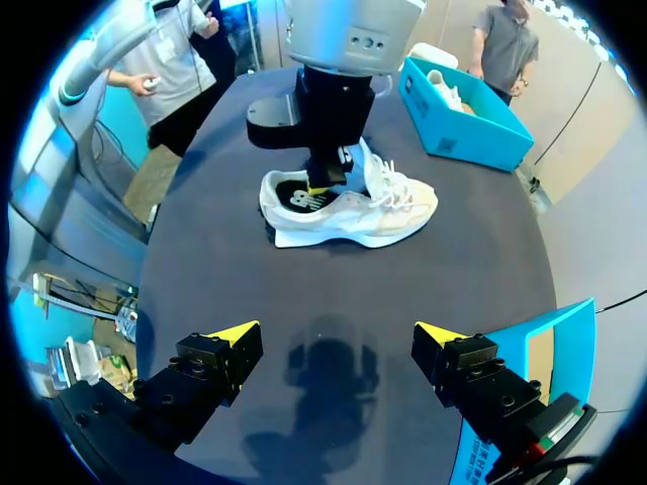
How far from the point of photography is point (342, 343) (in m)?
0.293

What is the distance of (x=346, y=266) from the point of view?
0.337 metres

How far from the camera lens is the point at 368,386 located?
0.879ft

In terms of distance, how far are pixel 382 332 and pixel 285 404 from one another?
189 millimetres

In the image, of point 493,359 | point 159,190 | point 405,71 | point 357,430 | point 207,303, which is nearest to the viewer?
point 493,359

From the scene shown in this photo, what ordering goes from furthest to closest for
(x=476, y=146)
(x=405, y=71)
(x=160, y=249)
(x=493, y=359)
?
1. (x=405, y=71)
2. (x=476, y=146)
3. (x=160, y=249)
4. (x=493, y=359)

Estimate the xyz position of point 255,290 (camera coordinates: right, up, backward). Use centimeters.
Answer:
(-13.3, -6.7, -31.8)

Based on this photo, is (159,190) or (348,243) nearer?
(348,243)

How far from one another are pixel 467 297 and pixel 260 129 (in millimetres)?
387

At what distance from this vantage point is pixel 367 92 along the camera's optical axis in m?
0.148

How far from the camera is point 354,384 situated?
10.60 inches

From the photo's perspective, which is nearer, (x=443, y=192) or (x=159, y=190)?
(x=443, y=192)

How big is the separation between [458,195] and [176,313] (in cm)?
61.2

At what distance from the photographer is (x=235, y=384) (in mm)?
73

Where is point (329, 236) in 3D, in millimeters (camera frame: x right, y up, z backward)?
(-14, 18, -331)

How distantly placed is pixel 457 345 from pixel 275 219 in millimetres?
264

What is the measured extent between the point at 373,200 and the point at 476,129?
34.0cm

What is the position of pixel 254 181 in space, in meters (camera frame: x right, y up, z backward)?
(-0.172, 0.138, -0.398)

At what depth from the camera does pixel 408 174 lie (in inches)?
16.25

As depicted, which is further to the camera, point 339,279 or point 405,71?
point 405,71

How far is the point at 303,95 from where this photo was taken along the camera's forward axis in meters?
0.144

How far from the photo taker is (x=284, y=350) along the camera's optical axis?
28.6 centimetres

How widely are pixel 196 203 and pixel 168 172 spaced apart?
1729mm
